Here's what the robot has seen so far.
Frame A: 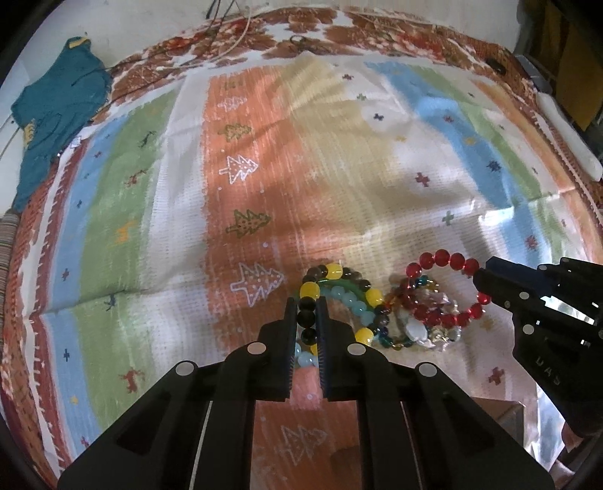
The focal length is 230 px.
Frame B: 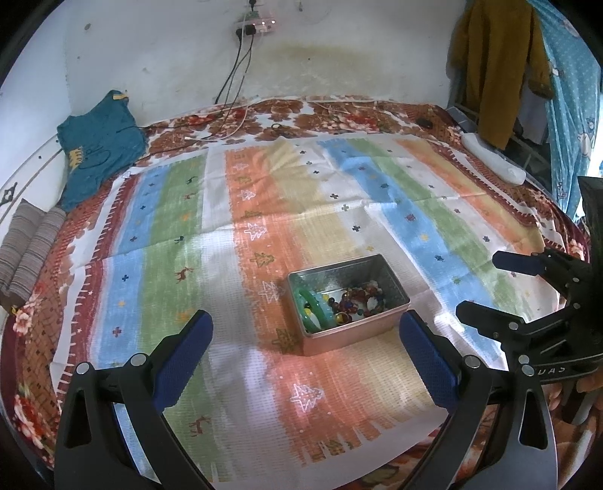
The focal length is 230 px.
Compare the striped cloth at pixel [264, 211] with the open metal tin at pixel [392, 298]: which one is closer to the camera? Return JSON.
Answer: {"estimate": "open metal tin"}
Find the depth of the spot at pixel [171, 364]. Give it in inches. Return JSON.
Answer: {"estimate_in": 2.8}
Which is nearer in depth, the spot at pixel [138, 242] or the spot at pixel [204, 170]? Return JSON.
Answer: {"estimate": "spot at pixel [138, 242]"}
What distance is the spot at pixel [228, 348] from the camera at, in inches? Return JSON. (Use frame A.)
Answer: {"estimate_in": 6.3}
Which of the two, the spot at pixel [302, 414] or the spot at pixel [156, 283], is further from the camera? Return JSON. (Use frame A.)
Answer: {"estimate": "spot at pixel [156, 283]"}
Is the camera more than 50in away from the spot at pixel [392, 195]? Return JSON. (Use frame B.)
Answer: {"estimate": false}
